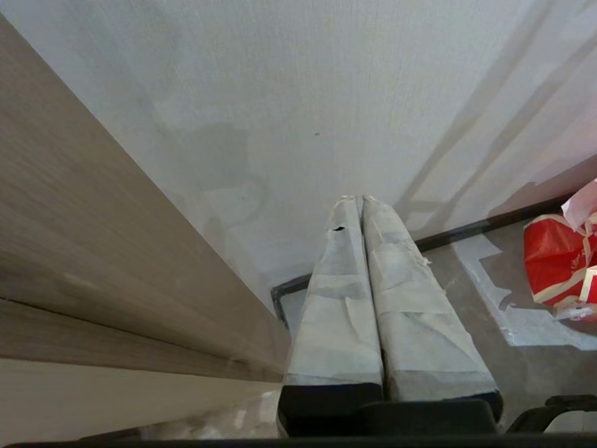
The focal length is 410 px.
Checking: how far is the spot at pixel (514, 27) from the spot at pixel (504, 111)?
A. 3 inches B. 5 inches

B

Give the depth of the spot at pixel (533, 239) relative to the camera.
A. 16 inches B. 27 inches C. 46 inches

B

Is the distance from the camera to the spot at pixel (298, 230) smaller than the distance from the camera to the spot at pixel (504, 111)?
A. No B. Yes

A

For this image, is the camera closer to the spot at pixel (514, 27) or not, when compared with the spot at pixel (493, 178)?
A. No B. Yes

B

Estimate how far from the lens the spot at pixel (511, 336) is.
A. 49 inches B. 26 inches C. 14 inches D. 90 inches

B

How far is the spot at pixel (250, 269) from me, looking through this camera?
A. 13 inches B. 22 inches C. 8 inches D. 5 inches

B

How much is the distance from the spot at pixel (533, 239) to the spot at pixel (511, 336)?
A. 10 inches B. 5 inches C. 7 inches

C

